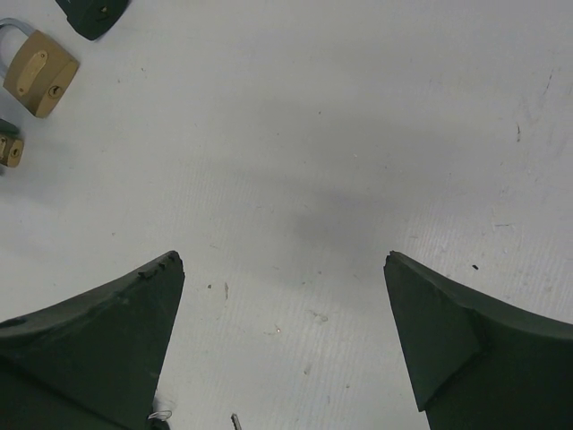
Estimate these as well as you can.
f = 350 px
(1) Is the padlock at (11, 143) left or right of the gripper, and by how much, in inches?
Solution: left: 10.8 in
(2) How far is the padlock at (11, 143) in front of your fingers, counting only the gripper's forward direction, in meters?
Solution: 0.193 m
